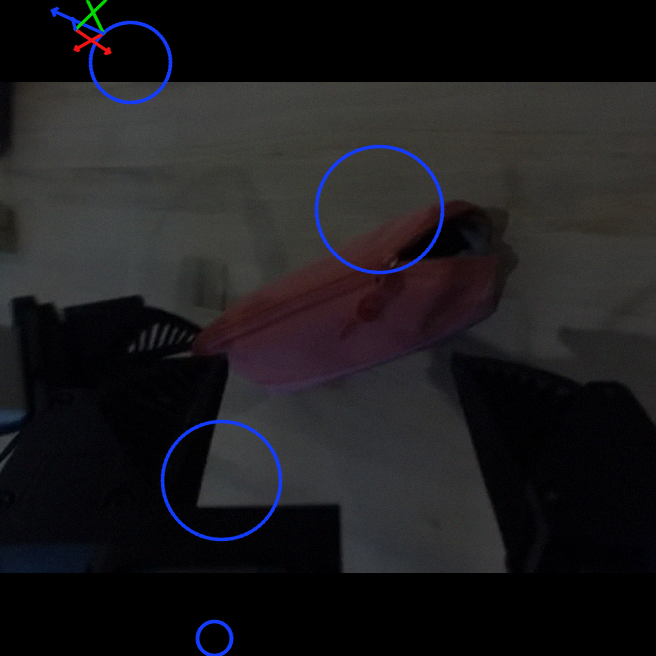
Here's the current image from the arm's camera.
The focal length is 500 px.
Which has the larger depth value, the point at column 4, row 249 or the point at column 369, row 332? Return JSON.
{"result": "point at column 4, row 249"}
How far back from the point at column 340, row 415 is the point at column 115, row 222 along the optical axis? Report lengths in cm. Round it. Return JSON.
{"result_cm": 16}
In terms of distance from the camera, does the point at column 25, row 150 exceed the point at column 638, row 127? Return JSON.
{"result": true}
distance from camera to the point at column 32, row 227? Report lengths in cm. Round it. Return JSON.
{"result_cm": 67}
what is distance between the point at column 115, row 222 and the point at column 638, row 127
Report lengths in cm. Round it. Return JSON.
{"result_cm": 51}
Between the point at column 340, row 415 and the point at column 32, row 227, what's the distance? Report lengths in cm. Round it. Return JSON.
{"result_cm": 52}
